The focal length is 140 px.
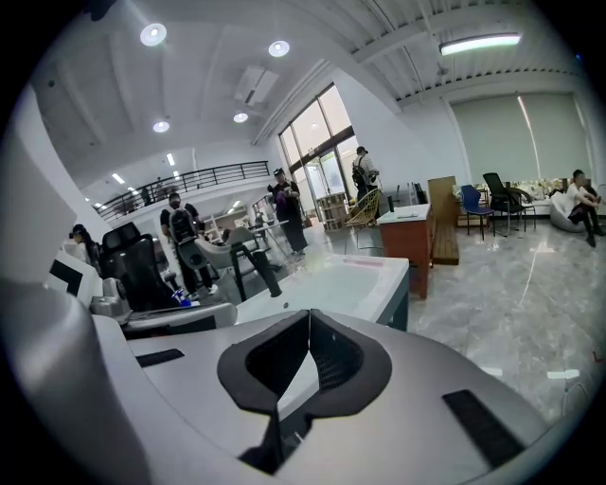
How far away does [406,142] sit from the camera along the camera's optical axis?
243.6 cm

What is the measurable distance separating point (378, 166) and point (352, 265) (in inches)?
141.82

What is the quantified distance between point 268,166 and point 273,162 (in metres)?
0.386

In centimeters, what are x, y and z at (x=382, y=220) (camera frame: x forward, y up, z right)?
(112.5, 18.8, 60.8)

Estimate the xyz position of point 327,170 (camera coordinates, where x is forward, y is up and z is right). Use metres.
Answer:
(4.588, 2.456, 0.594)

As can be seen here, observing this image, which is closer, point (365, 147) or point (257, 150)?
point (365, 147)

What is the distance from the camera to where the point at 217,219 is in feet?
16.048

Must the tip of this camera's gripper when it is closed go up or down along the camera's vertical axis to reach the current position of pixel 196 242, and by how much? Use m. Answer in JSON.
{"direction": "up", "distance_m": 0.057}

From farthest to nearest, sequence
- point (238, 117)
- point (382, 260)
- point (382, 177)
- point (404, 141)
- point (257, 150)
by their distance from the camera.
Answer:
point (257, 150), point (238, 117), point (382, 177), point (404, 141), point (382, 260)

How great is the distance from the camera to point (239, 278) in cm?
95.9

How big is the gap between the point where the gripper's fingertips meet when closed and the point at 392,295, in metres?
0.344

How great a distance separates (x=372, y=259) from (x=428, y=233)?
0.797m

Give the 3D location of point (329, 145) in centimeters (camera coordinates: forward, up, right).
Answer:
(413.5, 317.8, 62.7)

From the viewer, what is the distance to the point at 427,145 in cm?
215.2

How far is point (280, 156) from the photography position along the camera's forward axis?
216.32 inches

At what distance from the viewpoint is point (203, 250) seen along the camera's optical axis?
0.899m

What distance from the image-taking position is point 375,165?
316.5 cm

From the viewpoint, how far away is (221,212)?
498.9cm

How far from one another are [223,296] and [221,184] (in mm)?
4966

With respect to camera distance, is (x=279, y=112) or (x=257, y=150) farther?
(x=257, y=150)

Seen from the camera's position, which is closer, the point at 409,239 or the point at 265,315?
the point at 265,315

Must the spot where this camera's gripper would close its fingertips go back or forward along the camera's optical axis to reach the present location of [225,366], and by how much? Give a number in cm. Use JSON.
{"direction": "back", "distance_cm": 6.6}

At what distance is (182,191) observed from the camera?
392.3 centimetres

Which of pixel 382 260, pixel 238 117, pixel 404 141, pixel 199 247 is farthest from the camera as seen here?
pixel 238 117

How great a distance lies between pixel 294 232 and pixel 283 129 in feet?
18.730

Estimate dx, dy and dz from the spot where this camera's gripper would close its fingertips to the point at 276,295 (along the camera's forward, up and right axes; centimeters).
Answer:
(37.5, -13.3, -11.2)

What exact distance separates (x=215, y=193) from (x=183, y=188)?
3.953 ft
